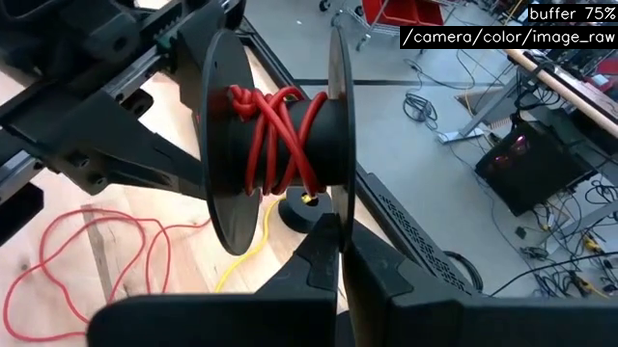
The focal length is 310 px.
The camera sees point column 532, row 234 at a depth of 2108mm.
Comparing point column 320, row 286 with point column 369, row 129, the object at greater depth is point column 369, row 129.
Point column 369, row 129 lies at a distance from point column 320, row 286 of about 2182mm.
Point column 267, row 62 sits 648mm from the camera.
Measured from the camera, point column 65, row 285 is 282mm away.
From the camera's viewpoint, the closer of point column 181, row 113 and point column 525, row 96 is point column 181, row 113.
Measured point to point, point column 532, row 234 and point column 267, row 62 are 2258mm apart.
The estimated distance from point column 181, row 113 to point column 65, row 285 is 274mm.
